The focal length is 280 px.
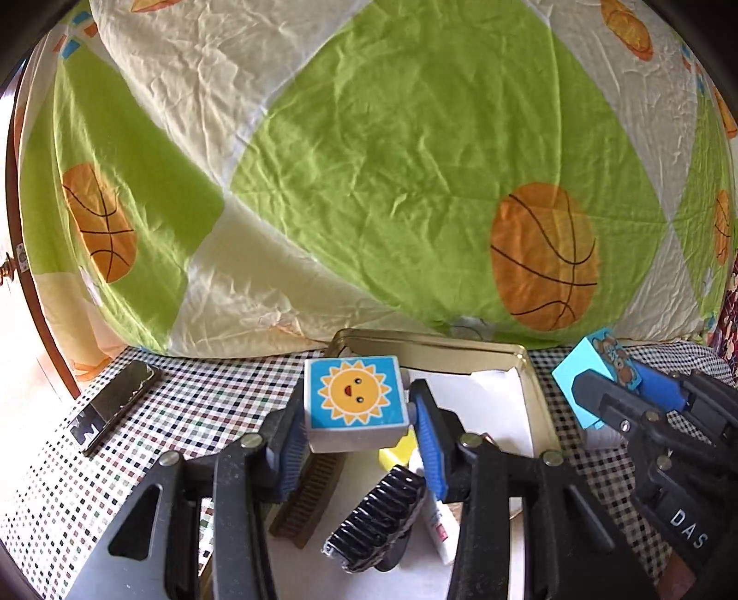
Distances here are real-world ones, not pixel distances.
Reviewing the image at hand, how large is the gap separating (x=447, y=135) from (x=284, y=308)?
0.743 ft

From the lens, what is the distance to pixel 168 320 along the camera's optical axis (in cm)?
27.5

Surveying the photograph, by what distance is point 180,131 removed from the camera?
0.181 meters

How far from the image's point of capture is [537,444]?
17.5 centimetres

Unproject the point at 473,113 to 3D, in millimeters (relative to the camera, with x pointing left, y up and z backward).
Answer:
(-91, 162, -171)

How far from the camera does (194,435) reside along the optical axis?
8.49 inches

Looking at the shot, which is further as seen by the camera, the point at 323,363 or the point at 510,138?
the point at 510,138

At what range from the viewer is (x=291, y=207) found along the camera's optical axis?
8.80 inches

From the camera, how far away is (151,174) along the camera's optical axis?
0.677 feet

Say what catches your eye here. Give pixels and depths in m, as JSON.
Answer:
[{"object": "basketball-print quilt", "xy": [392, 162], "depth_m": 0.197}, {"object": "gold metal tin", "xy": [531, 374], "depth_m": 0.216}, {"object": "brown comb", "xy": [309, 499], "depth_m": 0.163}, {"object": "bear block", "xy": [598, 366], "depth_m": 0.093}, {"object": "black comb", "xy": [378, 522], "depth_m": 0.119}, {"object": "white tube", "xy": [436, 526], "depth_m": 0.129}]

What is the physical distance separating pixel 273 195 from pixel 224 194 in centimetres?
5.7

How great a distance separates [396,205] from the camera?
0.215 m

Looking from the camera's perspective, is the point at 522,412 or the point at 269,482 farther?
the point at 522,412

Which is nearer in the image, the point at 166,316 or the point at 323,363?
the point at 323,363

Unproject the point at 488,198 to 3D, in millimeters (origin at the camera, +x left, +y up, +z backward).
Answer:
(-108, 99, -206)

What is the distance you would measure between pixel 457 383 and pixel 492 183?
19.5 centimetres

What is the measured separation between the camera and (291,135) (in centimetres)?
18.5

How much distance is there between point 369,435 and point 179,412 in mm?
248
